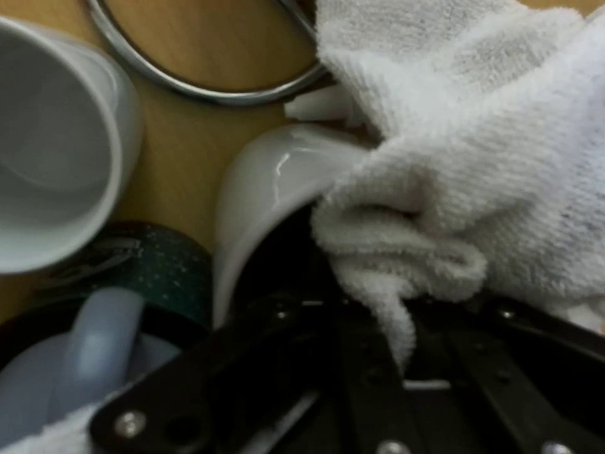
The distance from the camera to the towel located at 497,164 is 0.11m.
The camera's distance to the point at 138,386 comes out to 0.09m.
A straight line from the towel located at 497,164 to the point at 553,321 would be 0.04m long.
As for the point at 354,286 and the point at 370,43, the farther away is the point at 370,43.
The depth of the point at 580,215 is 0.12m.
